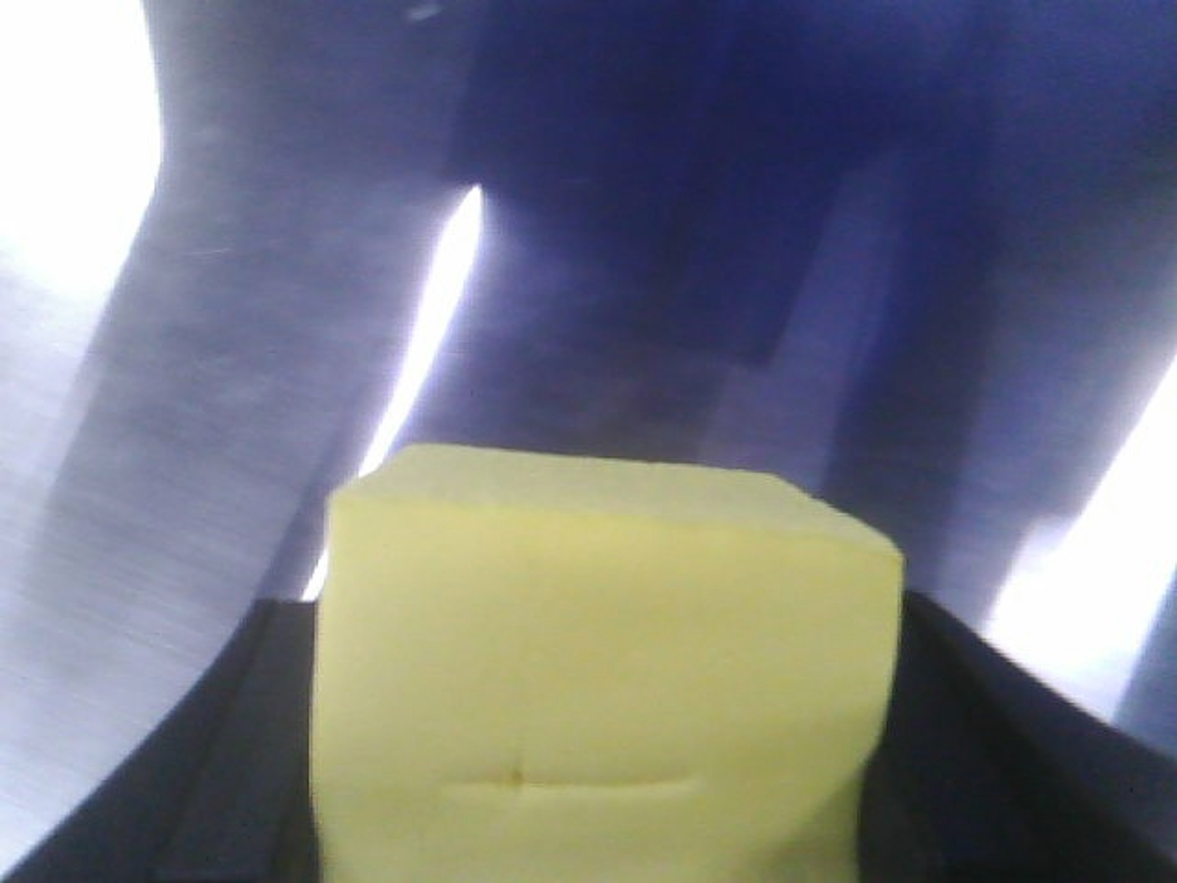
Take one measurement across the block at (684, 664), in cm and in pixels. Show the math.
True span ≈ 5.1 cm
Opposite edges: (315, 664), (894, 664)
Span in pixels = 894 − 315 = 579 px
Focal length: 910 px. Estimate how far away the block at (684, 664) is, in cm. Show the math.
Depth = focal length × true span / span in pixels = 910 × 5.1 / 579 = 8.0 cm
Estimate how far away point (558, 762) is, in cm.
7.8
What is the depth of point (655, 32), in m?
0.28
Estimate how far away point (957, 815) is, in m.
0.07
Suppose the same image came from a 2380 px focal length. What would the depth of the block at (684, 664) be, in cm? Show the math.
Depth = focal length × true span / span in pixels = 2380 × 5.1 / 579 = 21.0 cm
